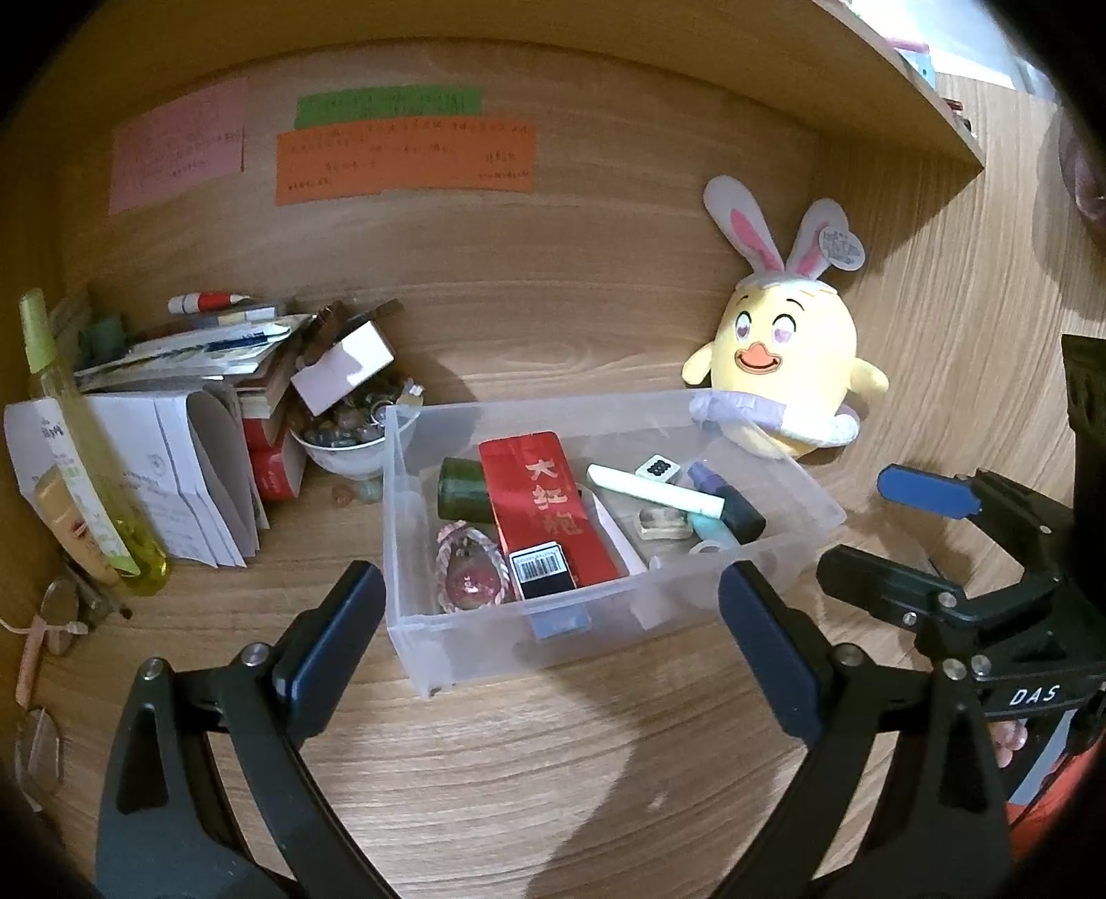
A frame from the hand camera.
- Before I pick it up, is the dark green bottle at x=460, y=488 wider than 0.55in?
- yes
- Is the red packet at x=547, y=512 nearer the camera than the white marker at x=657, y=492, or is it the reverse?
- the red packet
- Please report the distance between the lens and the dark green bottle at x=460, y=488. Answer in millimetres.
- around 263mm
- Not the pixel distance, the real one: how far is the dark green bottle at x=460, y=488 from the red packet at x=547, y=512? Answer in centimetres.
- around 5.7cm
